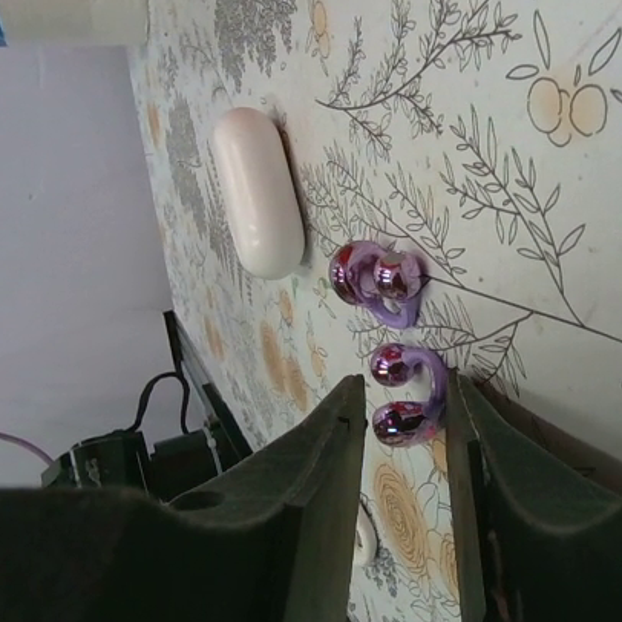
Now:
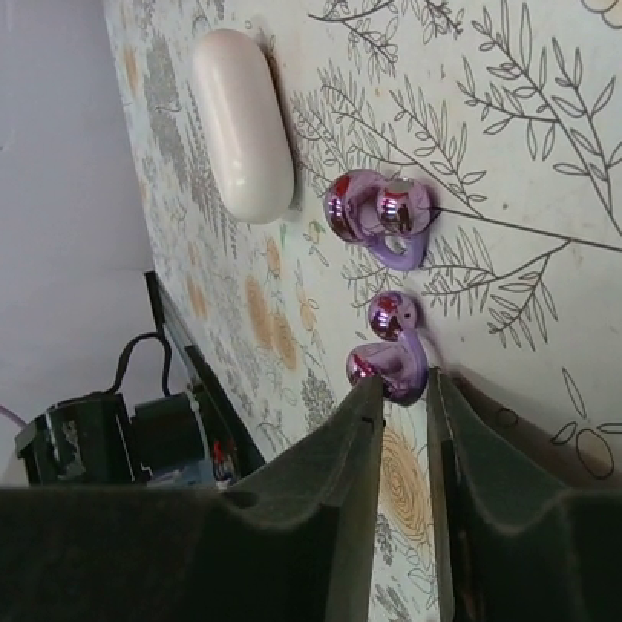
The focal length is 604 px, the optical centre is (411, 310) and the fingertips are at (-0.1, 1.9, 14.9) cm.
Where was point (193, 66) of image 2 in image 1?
[214, 136]
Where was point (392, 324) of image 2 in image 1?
[391, 370]
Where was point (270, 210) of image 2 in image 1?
[282, 268]
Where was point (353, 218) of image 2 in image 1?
[354, 283]
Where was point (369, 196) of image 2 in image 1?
[368, 265]
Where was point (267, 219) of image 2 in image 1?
[280, 276]
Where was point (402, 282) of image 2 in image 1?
[399, 337]
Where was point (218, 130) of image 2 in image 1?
[236, 197]
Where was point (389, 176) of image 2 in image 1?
[386, 246]
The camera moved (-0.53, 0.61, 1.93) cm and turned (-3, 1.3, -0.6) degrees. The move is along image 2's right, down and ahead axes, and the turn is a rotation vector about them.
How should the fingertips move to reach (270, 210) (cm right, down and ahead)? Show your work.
Same point in image 1: (282, 268)
Lens distortion: small
Without the rotation = (282, 268) rotated by (3, -1.3, 0.6) degrees = (268, 234)
Parallax in y = 234 - 210 = 24 px
Pixels from centre = 234 - 310 = -76 px
Depth = (focal length · move down - pixels from centre · move ahead) / parallax = (604 · 0.61 - (-76) · 1.93) / 24 = (368.44 - (-146.68)) / 24 = 515.12 / 24 = 21.5 cm
Right of the camera = (x - centre x) · depth / focal length = (270 - 411) · 21.5 / 604 = -5.0 cm
Down from the camera = (y - centre y) · depth / focal length = (210 - 310) · 21.5 / 604 = -3.6 cm
Offset = (right, down, depth) - fingertips = (-5.0, -3.6, 21.5) - (-0.1, 1.9, 14.9) = (-4.9, -5.5, 6.6) cm
Would closing now pinch that exact spot? no
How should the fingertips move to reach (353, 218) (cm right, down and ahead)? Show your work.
Same point in image 1: (354, 283)
Lens distortion: small
Without the rotation = (354, 283) rotated by (3, -1.3, 0.6) degrees = (340, 250)
Parallax in y = 250 - 218 = 32 px
Pixels from centre = 250 - 310 = -60 px
Depth = (focal length · move down - pixels from centre · move ahead) / parallax = (604 · 0.61 - (-60) · 1.93) / 32 = (368.44 - (-115.8)) / 32 = 484.24 / 32 = 15.1 cm
Right of the camera = (x - centre x) · depth / focal length = (353 - 411) · 15.1 / 604 = -1.4 cm
Down from the camera = (y - centre y) · depth / focal length = (218 - 310) · 15.1 / 604 = -2.3 cm
Offset = (right, down, depth) - fingertips = (-1.4, -2.3, 15.1) - (-0.1, 1.9, 14.9) = (-1.3, -4.2, 0.2) cm
Would closing now pinch that exact spot? no
